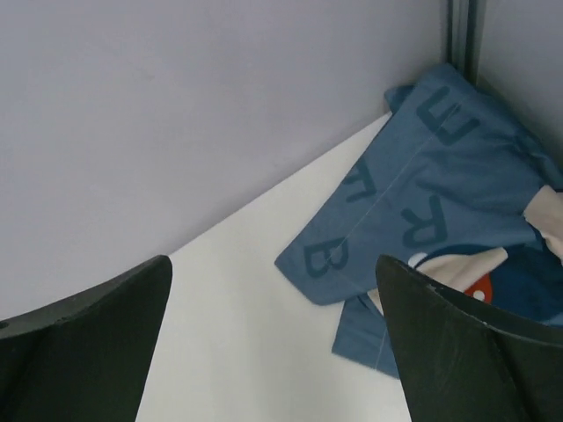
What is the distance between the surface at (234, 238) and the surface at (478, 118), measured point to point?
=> 334 mm
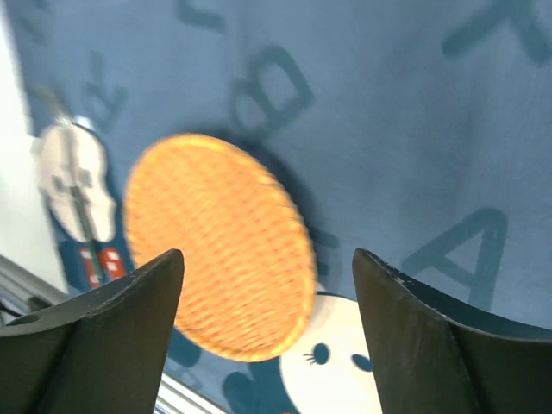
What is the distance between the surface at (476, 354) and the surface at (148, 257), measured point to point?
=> 281 mm
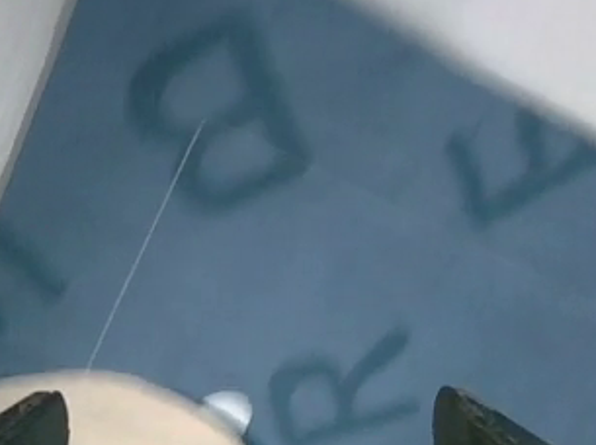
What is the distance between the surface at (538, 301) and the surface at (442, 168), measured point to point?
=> 68 mm
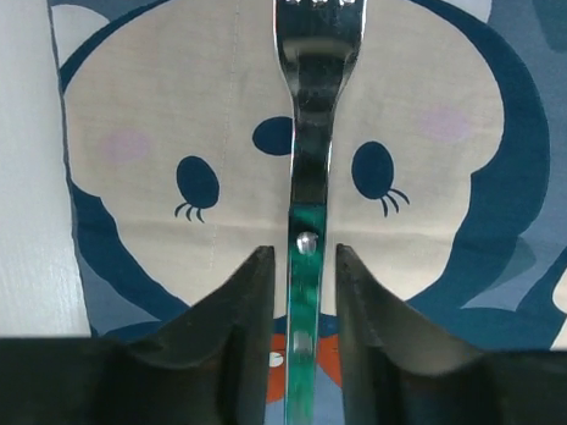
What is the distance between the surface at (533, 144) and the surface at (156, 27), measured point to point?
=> 113 mm
